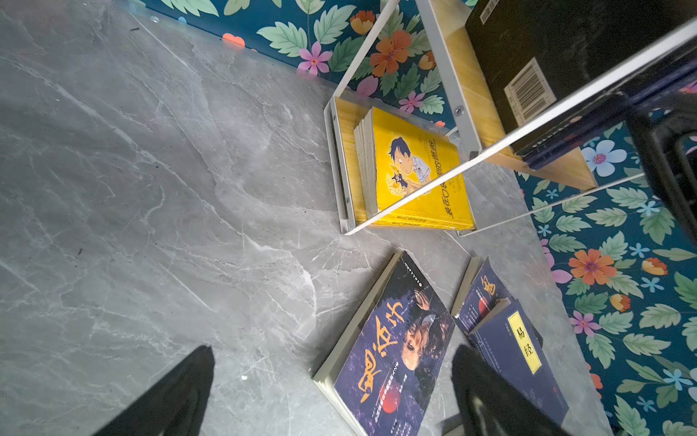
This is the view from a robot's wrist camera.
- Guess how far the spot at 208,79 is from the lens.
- About 32.4 centimetres from the camera.
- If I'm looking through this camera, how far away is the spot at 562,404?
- That's 41.6 centimetres.
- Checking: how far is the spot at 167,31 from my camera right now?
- Somewhere near 31.6 centimetres.
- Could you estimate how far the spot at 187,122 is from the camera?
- Roughly 29.1 centimetres from the viewpoint.
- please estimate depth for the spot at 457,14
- It's roughly 25.1 centimetres from the lens.
